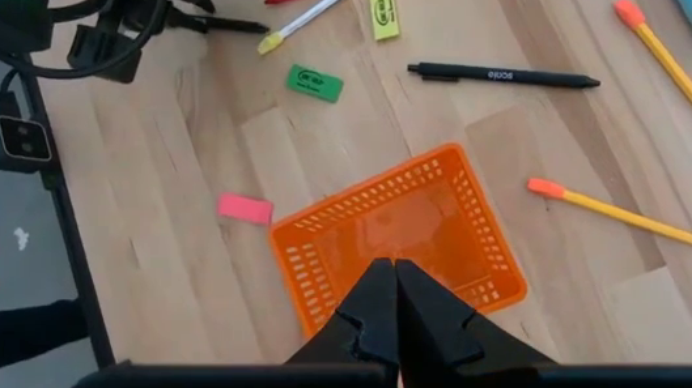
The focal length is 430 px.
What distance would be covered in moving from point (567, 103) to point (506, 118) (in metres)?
0.045

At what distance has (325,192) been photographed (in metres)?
0.365

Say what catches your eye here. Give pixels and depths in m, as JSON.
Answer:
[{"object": "orange bin", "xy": [398, 247], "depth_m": 0.345}]

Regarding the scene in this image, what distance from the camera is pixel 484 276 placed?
0.324 metres

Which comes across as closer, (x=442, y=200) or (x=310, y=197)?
(x=442, y=200)

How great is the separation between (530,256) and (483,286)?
43 mm

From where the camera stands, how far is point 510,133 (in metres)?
0.330

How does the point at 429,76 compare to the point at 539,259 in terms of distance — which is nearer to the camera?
the point at 539,259

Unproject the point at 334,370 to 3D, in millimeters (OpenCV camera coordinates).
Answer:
(-1, 15, 35)

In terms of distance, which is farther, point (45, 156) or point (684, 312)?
point (45, 156)

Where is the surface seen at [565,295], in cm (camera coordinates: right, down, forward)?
(16.5, 7.7, 31.0)

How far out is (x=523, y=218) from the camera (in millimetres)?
322

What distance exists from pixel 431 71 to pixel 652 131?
170 millimetres

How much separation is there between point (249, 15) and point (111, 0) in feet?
0.390

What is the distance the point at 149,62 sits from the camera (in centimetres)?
42.3

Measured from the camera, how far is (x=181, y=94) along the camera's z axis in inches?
16.15

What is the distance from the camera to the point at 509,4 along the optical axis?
1.110ft

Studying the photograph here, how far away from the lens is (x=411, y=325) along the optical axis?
82mm
